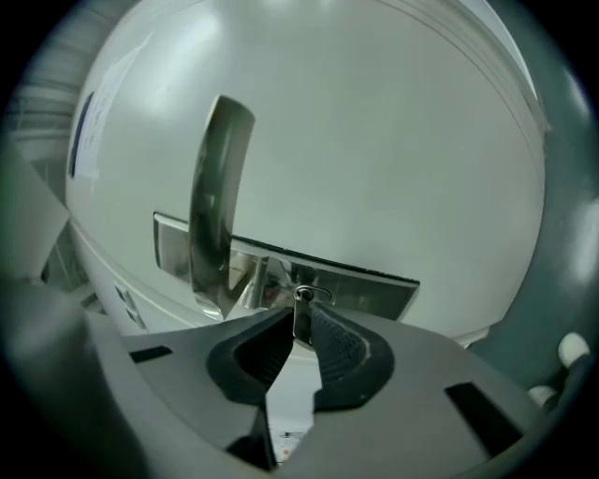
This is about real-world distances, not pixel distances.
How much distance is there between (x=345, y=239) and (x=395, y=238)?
0.059 m

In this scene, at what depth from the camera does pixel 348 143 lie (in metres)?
0.120

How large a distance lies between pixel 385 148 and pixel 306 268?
15.0 cm

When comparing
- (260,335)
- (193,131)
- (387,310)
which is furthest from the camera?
(387,310)

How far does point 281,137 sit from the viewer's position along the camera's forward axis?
0.121 meters

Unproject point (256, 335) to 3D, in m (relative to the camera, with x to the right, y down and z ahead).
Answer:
(-0.023, 0.051, 0.063)

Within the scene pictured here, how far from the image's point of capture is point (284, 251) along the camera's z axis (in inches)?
5.80

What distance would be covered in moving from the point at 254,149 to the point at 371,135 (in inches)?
4.64

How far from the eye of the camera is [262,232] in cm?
14.5

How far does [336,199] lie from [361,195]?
26 millimetres

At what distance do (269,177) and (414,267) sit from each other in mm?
202

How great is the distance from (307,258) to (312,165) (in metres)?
0.095

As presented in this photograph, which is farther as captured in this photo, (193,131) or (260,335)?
(193,131)

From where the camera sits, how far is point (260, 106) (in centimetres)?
10.9

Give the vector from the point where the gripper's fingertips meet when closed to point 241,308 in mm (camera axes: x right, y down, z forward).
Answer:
(-63, 33, 45)

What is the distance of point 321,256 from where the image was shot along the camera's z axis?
0.150 metres

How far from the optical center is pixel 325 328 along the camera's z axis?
86 mm

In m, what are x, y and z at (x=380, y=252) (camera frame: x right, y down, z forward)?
(0.090, 0.018, 0.147)

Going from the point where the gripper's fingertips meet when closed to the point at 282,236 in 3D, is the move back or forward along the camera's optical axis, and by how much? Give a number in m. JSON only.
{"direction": "forward", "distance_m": 0.039}

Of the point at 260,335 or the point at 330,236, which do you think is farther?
the point at 330,236

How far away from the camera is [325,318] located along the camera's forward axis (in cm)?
8.6

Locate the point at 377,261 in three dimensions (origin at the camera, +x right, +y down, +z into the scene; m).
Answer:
(0.088, 0.029, 0.150)

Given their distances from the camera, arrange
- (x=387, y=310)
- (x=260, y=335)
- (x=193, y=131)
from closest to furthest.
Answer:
(x=260, y=335), (x=193, y=131), (x=387, y=310)

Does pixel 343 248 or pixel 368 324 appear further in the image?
pixel 343 248

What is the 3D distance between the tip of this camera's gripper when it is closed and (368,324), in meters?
0.059

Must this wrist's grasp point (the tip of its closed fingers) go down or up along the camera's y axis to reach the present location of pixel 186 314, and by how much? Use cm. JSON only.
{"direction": "down", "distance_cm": 9.0}

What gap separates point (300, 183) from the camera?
0.133m
